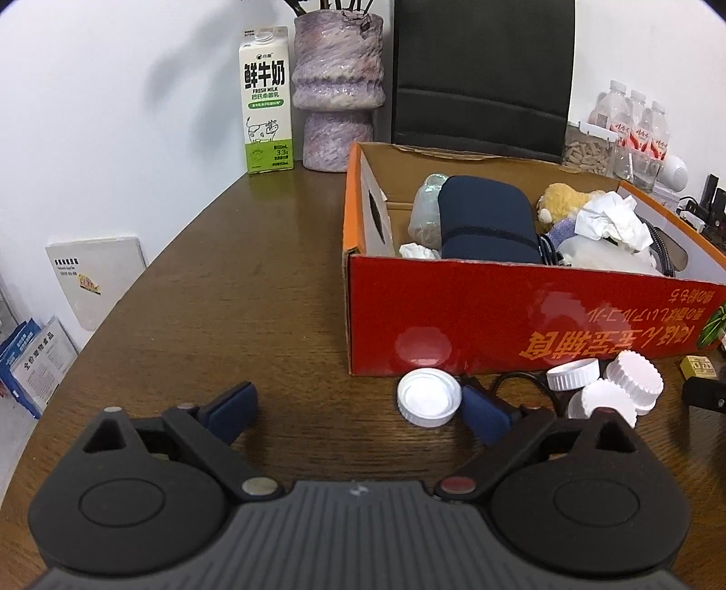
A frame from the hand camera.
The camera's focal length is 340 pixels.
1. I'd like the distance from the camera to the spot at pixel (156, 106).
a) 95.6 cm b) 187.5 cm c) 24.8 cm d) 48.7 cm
d) 48.7 cm
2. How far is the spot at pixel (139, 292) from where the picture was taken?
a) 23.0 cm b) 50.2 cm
a) 23.0 cm
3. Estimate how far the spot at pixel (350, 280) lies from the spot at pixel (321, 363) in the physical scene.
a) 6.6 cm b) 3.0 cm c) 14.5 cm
a) 6.6 cm
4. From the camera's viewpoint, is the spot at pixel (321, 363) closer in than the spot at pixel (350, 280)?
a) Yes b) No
b) No
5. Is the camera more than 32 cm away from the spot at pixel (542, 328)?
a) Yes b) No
b) No
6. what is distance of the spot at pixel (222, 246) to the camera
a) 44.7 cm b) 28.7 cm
b) 28.7 cm
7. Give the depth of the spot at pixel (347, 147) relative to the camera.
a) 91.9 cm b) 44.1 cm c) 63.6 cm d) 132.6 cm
b) 44.1 cm
